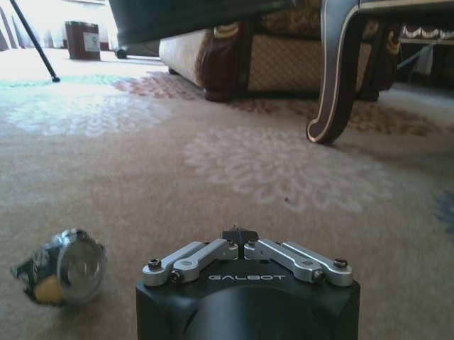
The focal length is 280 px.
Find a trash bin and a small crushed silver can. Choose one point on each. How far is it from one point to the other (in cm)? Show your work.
Trash bin: at (82, 35), depth ≈ 200.2 cm
Small crushed silver can: at (64, 273), depth ≈ 22.2 cm
Gap in the image plane ≈ 140.8 cm
Depth gap = 200.2 - 22.2 = 178.0 cm
Distance = √(gap in the image plane² + depth gap²) = √(140.8² + 178.0²) = 227.0 cm
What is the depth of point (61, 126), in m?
0.70
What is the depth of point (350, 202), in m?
0.46
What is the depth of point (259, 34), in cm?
105.1
